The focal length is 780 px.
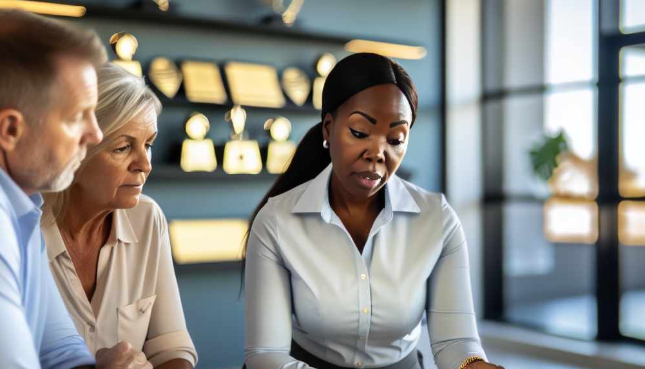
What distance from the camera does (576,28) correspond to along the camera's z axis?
18.9 ft

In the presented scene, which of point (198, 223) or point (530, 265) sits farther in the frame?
point (530, 265)

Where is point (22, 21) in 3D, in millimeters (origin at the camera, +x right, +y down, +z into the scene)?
(-423, -228, 1160)

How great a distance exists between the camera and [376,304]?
6.03 feet

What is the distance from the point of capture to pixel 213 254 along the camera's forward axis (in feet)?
16.2

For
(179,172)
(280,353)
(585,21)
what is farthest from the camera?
(585,21)

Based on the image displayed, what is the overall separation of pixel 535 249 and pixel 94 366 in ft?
16.9

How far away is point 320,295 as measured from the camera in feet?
5.96

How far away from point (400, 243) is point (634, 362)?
3541 mm

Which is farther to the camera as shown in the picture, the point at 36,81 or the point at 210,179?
the point at 210,179

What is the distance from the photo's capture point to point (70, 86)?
117cm

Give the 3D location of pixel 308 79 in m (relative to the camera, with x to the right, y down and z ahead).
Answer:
(-0.09, -0.70, 5.30)

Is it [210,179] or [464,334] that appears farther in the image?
[210,179]

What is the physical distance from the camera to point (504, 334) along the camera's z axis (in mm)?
5800

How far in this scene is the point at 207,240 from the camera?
4.91 meters

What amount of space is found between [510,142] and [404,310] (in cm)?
459

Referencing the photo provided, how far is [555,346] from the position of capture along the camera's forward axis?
5357 millimetres

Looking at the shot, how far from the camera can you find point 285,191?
2121 millimetres

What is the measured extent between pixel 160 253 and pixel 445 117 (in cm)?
444

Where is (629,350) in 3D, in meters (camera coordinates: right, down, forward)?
(2.08, 1.12, 5.13)

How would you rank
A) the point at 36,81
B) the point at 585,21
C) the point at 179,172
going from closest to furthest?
the point at 36,81 < the point at 179,172 < the point at 585,21

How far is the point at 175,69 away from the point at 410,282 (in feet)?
10.8

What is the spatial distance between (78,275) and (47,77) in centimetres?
79
